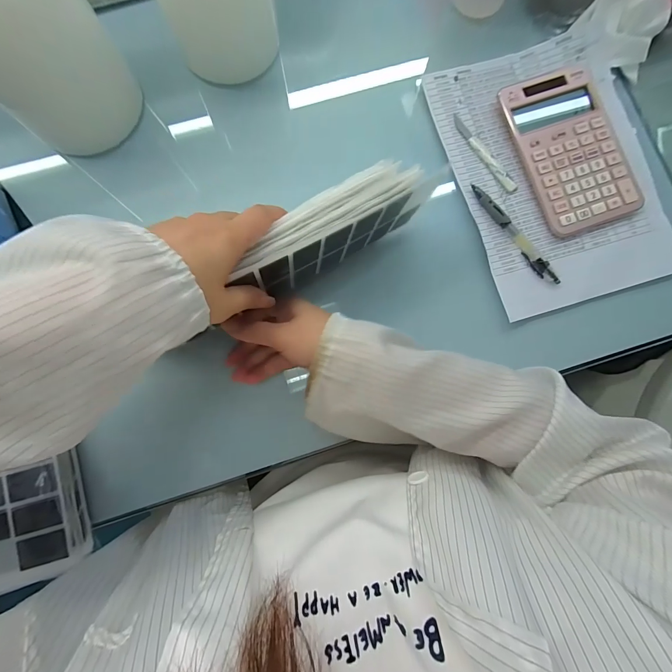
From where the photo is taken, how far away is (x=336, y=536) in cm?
23.4

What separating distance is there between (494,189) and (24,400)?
43.5 cm

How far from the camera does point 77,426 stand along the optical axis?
6.88 inches

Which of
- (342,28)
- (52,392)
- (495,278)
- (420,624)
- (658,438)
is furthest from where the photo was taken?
(342,28)

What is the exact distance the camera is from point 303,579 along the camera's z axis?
208mm

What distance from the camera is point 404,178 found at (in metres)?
0.26

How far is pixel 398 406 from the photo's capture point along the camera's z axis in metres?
0.26

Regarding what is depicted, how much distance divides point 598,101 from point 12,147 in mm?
730

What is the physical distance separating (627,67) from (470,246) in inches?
11.33

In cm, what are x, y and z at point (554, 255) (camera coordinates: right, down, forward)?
(23.7, -8.7, 36.4)

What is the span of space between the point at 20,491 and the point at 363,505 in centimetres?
30.4

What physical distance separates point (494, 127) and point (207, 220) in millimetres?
346

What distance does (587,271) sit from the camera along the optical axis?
367 millimetres

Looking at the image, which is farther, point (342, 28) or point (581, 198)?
point (342, 28)

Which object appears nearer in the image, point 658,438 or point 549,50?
point 658,438

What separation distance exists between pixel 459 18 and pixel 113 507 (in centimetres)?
67.9

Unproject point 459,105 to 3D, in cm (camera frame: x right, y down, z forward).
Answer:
(14.1, -26.3, 38.4)

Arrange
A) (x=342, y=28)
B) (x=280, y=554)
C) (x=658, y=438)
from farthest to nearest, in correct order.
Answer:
1. (x=342, y=28)
2. (x=658, y=438)
3. (x=280, y=554)

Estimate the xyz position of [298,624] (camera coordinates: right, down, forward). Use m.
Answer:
(-0.021, 0.161, 0.188)

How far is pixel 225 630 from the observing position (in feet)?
0.56

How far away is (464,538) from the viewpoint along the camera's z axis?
0.743 ft

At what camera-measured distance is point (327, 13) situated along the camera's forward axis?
445 mm

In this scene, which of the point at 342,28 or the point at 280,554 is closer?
the point at 280,554
